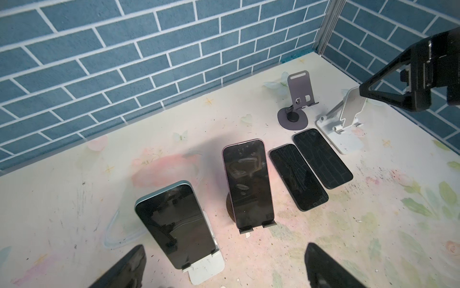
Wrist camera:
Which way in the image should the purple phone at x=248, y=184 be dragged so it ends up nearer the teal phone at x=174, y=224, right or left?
left
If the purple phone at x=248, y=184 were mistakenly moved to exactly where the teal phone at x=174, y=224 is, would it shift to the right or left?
left
